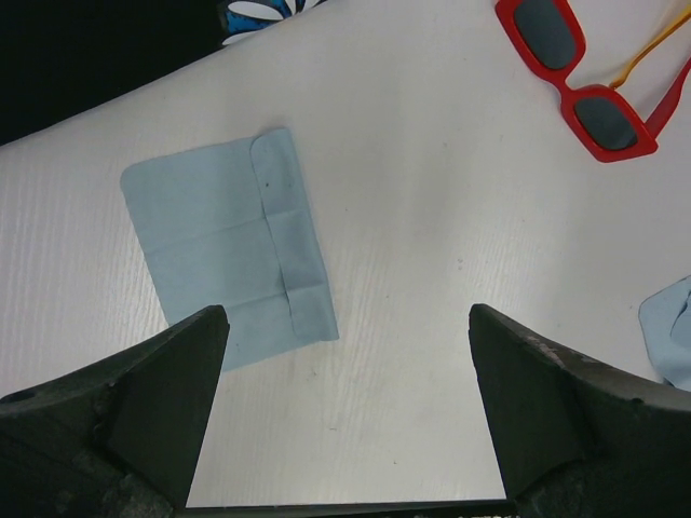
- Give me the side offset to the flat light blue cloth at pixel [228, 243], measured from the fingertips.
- Left by 73 mm.
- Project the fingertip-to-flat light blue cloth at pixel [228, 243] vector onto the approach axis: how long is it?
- 93 mm.
